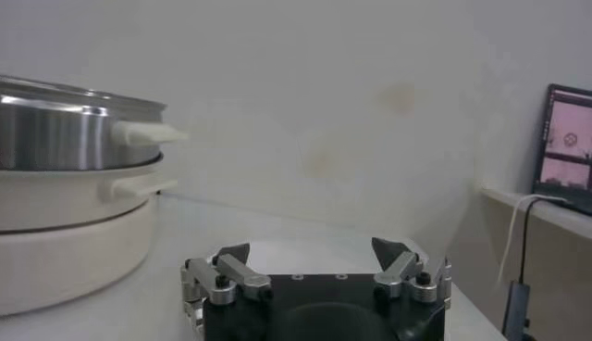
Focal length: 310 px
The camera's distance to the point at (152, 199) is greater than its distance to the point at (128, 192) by 12.8 cm.
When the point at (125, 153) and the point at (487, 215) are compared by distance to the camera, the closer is the point at (125, 153).
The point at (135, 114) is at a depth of 34.2 cm.
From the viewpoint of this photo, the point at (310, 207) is 72.1 cm away.
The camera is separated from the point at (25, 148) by 25.9 cm.
